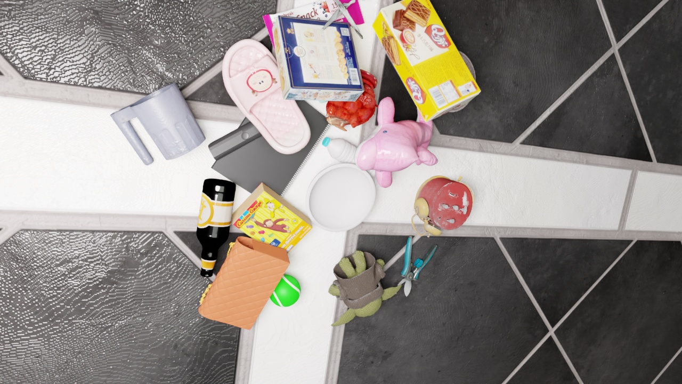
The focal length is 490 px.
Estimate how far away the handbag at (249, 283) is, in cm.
94.1
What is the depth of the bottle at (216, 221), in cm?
90.5
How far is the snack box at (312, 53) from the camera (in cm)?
87.6
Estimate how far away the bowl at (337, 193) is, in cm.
100.4
